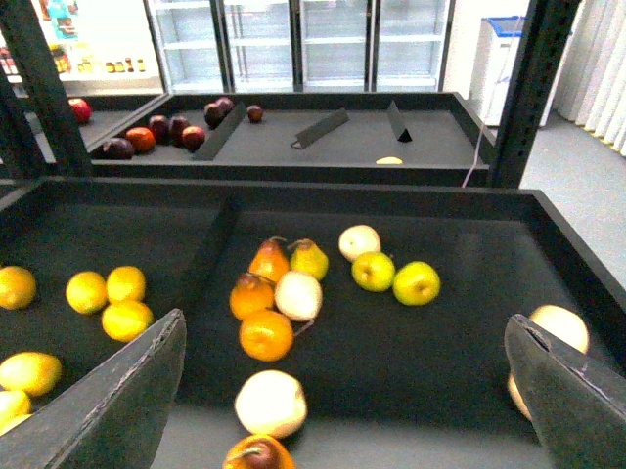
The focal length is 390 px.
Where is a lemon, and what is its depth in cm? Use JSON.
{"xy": [29, 371], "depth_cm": 52.7}
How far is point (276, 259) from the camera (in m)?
0.697
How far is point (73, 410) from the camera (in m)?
0.065
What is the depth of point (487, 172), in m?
0.910
